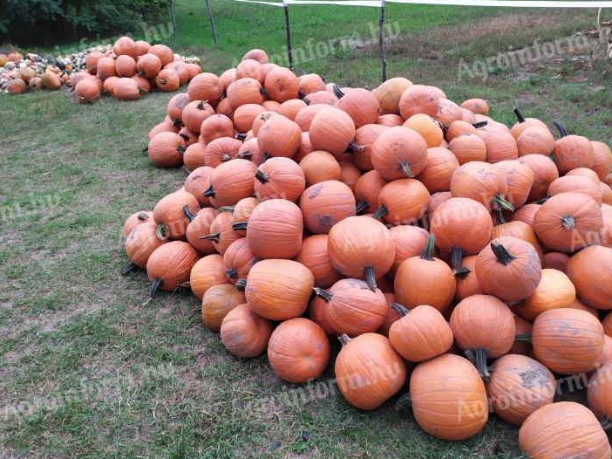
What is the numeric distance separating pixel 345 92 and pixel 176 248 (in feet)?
6.39

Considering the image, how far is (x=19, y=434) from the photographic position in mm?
2566

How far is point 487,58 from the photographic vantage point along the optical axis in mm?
8932

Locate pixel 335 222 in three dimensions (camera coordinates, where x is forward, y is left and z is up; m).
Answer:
(3.17, -0.20, 0.05)

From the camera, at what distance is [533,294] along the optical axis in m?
2.66

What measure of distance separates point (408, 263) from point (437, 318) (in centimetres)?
43

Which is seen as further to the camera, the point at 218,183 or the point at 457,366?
the point at 218,183

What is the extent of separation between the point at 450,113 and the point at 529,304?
6.46ft

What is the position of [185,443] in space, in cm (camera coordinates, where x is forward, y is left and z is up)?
(245, 62, -109)

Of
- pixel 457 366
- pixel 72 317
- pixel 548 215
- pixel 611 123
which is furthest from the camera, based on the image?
pixel 611 123

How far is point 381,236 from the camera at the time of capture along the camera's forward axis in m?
2.82

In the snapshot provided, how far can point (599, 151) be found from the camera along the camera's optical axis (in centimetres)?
382

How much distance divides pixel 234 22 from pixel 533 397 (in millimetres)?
16236

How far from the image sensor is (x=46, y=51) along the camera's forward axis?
13.5 meters

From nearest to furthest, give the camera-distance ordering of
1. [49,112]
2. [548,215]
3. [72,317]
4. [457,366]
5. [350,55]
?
1. [457,366]
2. [548,215]
3. [72,317]
4. [49,112]
5. [350,55]

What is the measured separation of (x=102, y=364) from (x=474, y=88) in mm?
6842

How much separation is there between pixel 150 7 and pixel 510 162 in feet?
54.4

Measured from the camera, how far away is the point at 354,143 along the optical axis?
3543mm

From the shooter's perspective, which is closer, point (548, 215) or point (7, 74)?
point (548, 215)

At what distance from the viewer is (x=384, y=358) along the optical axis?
98.6 inches

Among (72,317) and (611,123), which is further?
(611,123)

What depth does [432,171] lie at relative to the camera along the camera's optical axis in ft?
11.1

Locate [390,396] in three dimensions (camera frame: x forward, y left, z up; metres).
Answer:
(2.52, -0.45, -0.89)
